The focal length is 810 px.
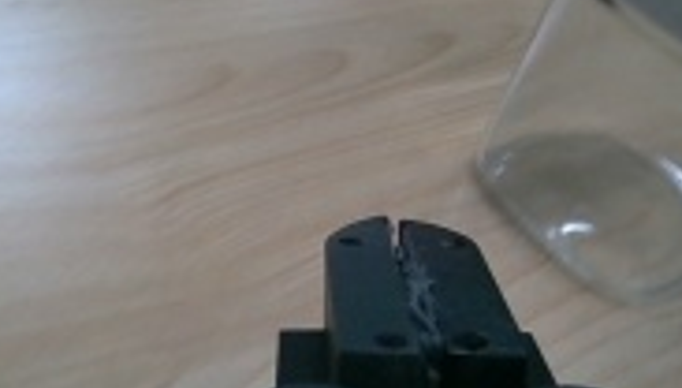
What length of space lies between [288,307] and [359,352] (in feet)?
0.340

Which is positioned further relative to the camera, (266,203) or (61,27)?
(61,27)

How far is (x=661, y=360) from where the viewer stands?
204 millimetres

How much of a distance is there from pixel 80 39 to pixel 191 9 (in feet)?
0.140

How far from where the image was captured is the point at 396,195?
8.83 inches

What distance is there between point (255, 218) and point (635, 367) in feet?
0.332

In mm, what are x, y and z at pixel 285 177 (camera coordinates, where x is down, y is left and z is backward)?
(-4, 15, -217)

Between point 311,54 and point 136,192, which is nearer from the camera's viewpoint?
point 136,192

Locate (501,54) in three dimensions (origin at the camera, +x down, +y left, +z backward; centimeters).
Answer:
(-5.0, -5.8, -30.2)

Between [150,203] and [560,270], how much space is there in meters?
0.110

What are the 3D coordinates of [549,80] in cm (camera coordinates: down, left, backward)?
(-2.9, -5.4, -21.6)

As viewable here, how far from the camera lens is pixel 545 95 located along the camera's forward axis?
0.218m

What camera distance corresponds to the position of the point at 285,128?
233 millimetres

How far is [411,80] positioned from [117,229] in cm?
12.2

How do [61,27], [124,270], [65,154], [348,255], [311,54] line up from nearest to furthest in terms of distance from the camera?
1. [348,255]
2. [124,270]
3. [65,154]
4. [61,27]
5. [311,54]

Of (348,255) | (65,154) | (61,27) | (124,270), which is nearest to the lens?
(348,255)

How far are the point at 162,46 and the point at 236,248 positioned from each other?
8.4 centimetres

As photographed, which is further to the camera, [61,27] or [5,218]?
[61,27]

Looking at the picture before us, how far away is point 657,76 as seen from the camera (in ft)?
0.635

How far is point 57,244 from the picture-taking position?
0.179 metres

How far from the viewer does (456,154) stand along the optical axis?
0.807 feet

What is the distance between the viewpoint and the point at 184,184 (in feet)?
0.671

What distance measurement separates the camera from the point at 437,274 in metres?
0.100
